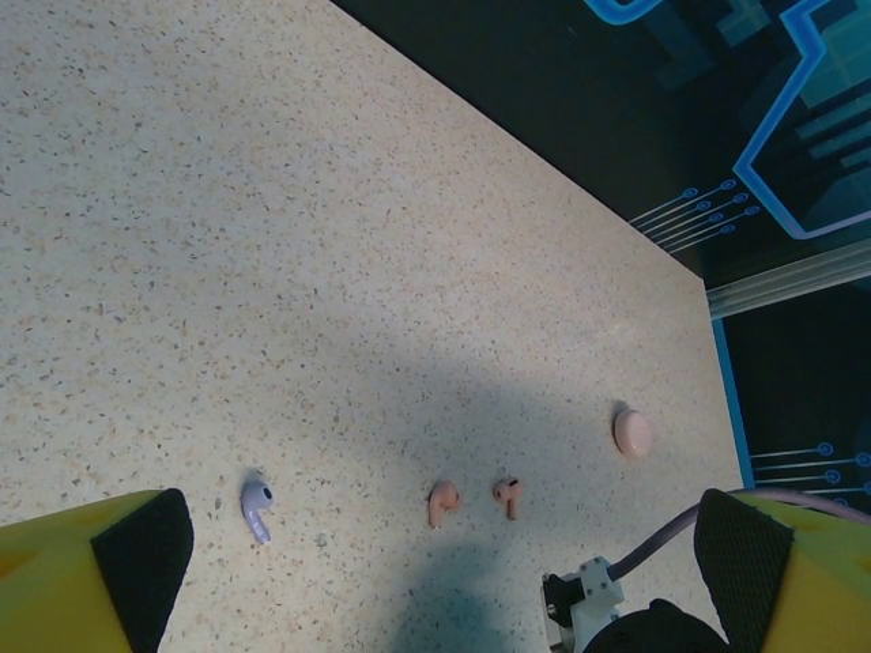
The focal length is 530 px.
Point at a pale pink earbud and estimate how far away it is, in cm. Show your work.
Position in the image: (442, 497)
Endpoints: (429, 514), (455, 488)
Span in pixels = sqrt((455 - 429)^2 + (514 - 488)^2) = 37 px
True span ≈ 2.4 cm
Distance from the camera = focal length * true span / span in pixels = 530 * 2.4 / 37 = 34.4 cm
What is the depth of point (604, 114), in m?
0.555
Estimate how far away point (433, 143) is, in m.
0.480
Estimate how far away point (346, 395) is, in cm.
34.1
